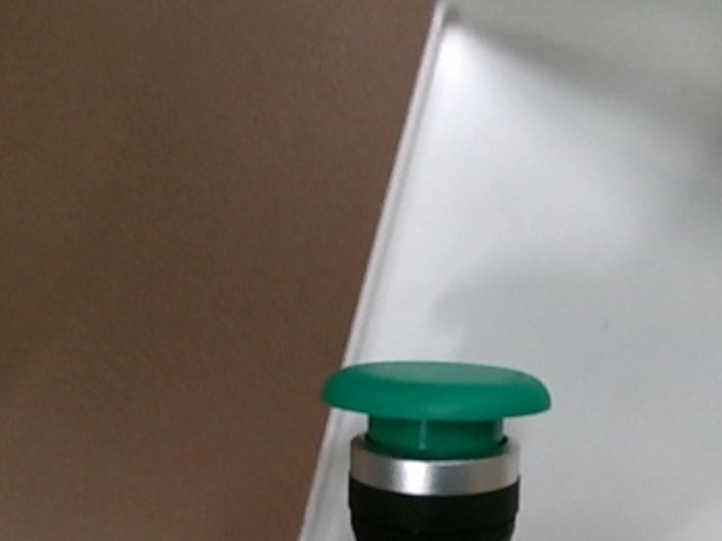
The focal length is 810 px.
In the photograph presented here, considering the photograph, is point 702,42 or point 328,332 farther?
point 328,332

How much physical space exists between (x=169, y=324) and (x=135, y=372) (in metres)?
0.019

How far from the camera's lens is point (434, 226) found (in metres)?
0.179

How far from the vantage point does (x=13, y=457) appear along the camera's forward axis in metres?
0.276

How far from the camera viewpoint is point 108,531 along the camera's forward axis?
272 millimetres

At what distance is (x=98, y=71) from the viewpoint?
275mm

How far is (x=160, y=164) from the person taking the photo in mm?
273

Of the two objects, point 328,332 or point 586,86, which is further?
point 328,332

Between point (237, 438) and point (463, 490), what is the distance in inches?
6.32

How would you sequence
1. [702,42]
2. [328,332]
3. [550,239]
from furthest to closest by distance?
[328,332] → [550,239] → [702,42]

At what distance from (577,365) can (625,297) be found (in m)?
0.019

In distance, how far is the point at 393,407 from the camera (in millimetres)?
123

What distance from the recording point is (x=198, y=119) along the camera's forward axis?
27.2cm

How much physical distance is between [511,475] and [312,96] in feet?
0.570

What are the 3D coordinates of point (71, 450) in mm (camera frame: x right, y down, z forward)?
(-94, 60, 274)

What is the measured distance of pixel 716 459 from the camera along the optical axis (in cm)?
17.7

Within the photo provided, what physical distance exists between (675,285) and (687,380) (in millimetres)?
23

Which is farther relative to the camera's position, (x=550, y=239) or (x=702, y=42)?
(x=550, y=239)

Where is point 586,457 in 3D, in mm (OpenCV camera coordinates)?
(52, 43, 179)

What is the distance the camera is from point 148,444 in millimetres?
272

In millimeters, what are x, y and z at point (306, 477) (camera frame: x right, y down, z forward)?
(-18, 69, 266)

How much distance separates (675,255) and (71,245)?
19.0 cm

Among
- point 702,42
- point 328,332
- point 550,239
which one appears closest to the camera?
point 702,42
